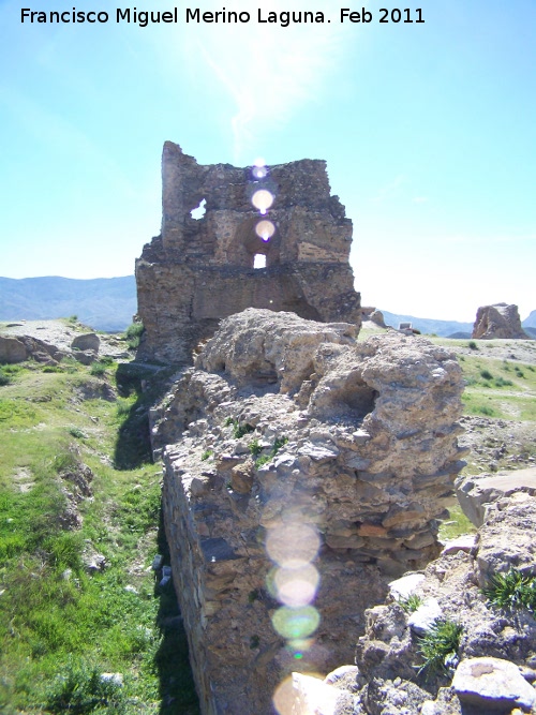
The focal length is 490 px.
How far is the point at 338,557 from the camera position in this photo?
3.46m

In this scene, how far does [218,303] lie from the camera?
1730 cm

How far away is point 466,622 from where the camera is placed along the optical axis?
1.91 m

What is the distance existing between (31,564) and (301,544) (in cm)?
381

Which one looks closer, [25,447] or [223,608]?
[223,608]

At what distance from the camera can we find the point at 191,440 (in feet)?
21.5

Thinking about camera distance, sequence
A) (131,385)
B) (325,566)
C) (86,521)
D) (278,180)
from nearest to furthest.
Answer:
1. (325,566)
2. (86,521)
3. (131,385)
4. (278,180)

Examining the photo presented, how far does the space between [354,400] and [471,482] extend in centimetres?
326

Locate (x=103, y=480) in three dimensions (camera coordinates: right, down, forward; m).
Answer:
(-2.91, 2.18, 8.57)

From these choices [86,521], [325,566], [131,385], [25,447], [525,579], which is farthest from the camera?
[131,385]

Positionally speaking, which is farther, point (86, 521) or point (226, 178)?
point (226, 178)

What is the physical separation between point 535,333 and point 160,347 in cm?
5855

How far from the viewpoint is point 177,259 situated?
1769 cm

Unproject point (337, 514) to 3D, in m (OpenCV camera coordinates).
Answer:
(0.48, 1.09, 3.39)

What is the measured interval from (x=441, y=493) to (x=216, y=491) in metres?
1.92

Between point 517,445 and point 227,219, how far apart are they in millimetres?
12584

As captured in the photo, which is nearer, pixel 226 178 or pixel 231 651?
pixel 231 651

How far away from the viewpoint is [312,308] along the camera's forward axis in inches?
673

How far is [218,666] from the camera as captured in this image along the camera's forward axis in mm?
3672

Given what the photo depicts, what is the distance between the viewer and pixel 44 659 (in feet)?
14.8

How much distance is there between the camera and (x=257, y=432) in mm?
4312

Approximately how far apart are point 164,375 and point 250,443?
10881 mm

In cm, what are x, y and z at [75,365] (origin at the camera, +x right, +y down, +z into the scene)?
(-646, 25, 1630)
